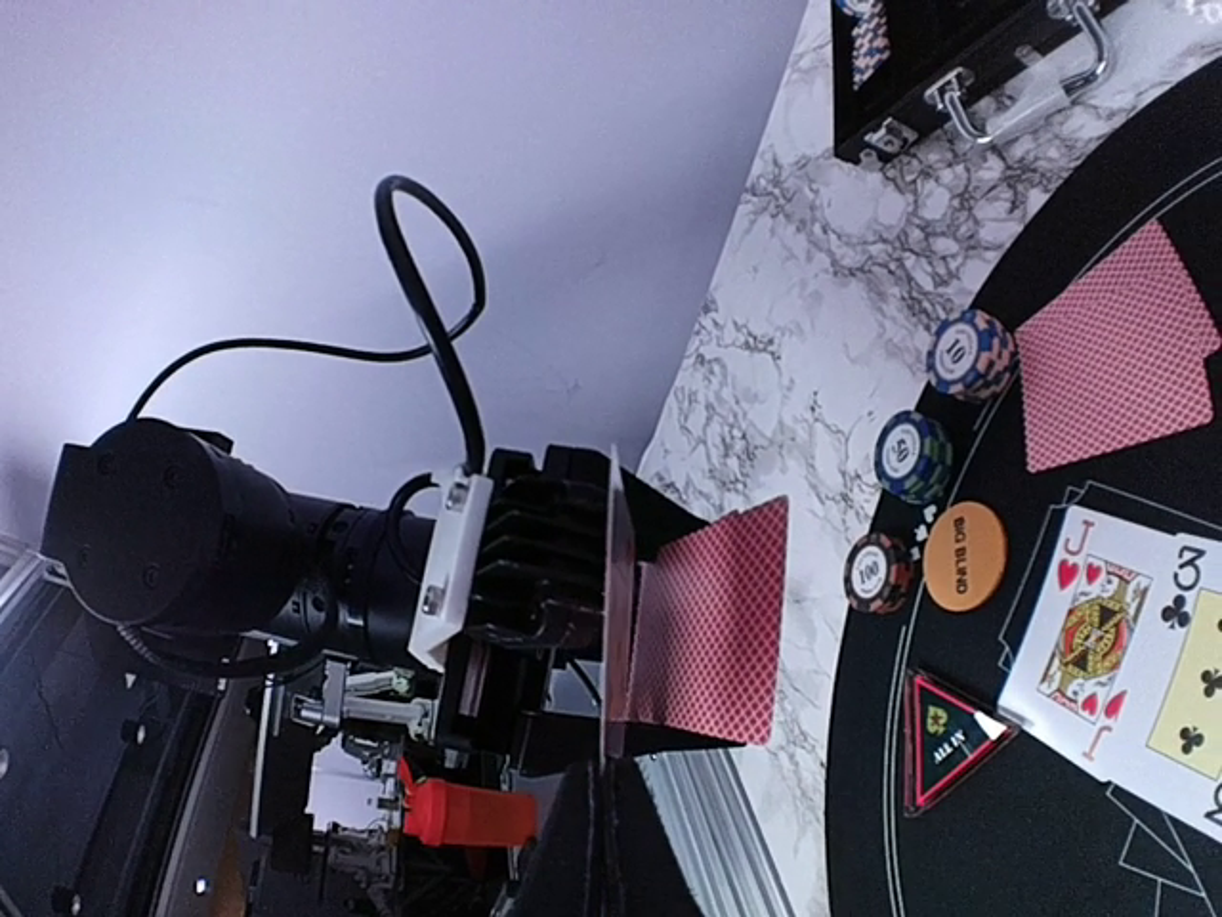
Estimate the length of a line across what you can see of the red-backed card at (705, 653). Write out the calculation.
Actual size: about 6.2 cm
Endpoints: (698, 732), (719, 523)
Size in pixels = sqrt((719 - 698)^2 + (732 - 523)^2) = 210 px
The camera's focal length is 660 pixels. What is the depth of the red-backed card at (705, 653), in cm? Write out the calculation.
Distance from the camera = focal length * actual size / size in pixels = 660 * 6.2 / 210 = 19.5 cm
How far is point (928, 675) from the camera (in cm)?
26.2
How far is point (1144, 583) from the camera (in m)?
0.171
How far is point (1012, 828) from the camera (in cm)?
19.2
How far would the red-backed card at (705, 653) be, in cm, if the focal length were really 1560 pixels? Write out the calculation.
Distance from the camera = focal length * actual size / size in pixels = 1560 * 6.2 / 210 = 46.1 cm
